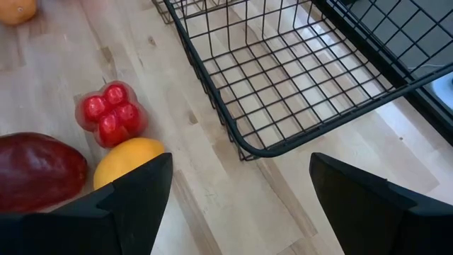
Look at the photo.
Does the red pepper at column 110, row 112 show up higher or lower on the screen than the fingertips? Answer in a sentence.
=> The red pepper at column 110, row 112 is higher in the picture.
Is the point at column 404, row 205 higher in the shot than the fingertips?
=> Nope.
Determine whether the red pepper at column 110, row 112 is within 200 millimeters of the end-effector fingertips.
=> Yep.
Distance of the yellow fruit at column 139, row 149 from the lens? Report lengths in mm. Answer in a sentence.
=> From the viewpoint of this photo, the yellow fruit at column 139, row 149 is 224 millimeters away.
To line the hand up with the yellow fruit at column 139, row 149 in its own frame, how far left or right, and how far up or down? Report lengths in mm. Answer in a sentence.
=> In gripper coordinates, pointing the fingers straight at the yellow fruit at column 139, row 149 calls for a shift of 95 millimeters to the left and 45 millimeters down.
